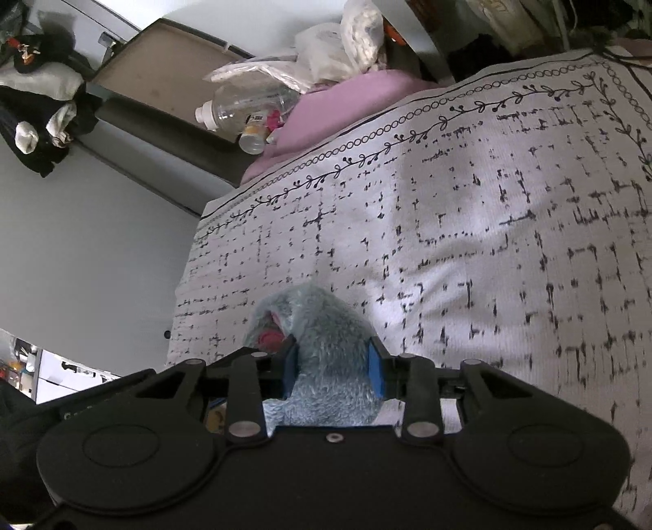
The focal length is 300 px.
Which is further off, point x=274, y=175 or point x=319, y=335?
Point x=274, y=175 is further.
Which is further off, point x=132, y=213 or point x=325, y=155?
Point x=132, y=213 is further.
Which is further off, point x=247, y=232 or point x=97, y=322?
Point x=97, y=322 is further.
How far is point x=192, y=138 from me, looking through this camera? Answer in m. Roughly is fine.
Roughly 0.57 m from the viewpoint.
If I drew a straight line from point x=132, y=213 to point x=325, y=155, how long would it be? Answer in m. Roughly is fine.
Around 1.32 m.
